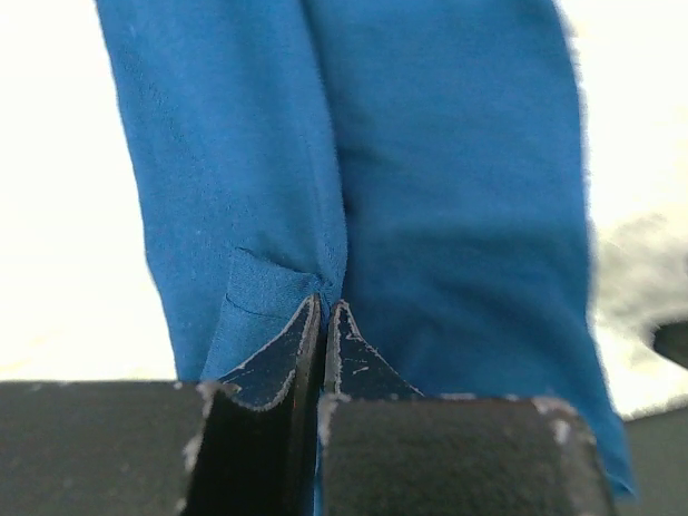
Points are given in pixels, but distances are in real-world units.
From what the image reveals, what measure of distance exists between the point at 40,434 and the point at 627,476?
25.4 cm

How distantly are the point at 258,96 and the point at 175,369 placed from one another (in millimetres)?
124

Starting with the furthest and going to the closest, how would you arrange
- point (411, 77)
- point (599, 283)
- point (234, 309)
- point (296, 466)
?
point (599, 283), point (411, 77), point (234, 309), point (296, 466)

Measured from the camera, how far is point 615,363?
220 millimetres

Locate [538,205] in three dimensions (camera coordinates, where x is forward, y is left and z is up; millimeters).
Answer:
(193, -87, 23)

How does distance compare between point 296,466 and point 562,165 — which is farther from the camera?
point 562,165

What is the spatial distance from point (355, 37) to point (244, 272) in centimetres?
11.3

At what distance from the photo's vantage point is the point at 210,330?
0.585ft

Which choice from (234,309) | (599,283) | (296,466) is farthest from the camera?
(599,283)

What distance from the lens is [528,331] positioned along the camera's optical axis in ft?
0.653

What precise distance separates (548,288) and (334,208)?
10.5 cm

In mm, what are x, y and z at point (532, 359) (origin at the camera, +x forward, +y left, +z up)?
(201, -88, -47)

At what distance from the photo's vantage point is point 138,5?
17.6 cm

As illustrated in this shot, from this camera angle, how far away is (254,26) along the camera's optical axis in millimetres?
176

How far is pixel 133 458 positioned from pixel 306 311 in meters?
0.098

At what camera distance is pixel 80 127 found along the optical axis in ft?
0.613

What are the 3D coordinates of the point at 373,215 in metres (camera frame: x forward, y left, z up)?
(0.185, -0.013, 0.018)

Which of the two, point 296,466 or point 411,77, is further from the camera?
point 411,77

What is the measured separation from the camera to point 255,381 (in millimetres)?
79

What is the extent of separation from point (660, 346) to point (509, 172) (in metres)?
0.090

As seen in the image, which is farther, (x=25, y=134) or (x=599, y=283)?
(x=599, y=283)

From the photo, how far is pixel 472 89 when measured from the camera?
194 mm

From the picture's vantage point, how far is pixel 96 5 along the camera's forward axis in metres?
0.180
